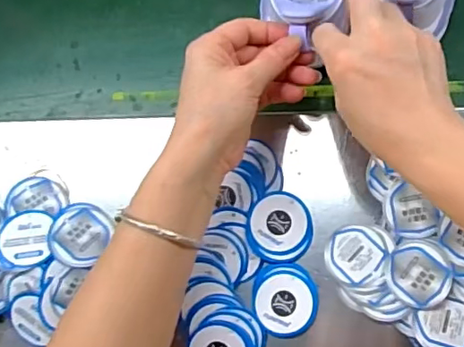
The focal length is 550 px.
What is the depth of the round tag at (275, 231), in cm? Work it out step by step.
Opposite edges: (280, 191), (280, 262)
Actual size ≈ 5.6 cm
Apparent size = 262 - 191 = 71 px
Depth = focal length * actual size / apparent size = 550 * 5.6 / 71 = 43.4 cm
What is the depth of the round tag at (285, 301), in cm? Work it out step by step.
Opposite edges: (285, 264), (285, 339)
Actual size ≈ 5.8 cm
Apparent size = 339 - 264 = 75 px
Depth = focal length * actual size / apparent size = 550 * 5.8 / 75 = 42.5 cm
